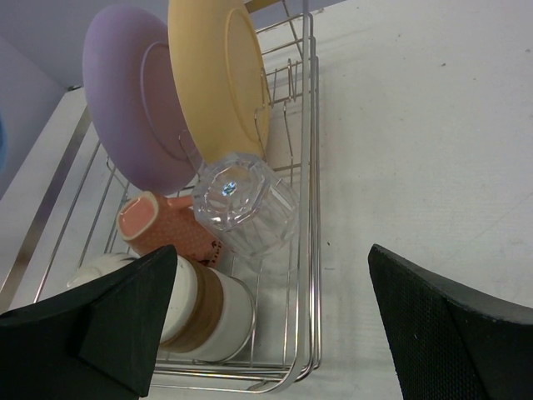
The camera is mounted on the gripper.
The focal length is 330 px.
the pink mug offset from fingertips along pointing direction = 0.078 m
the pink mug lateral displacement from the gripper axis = left: 0.097 m
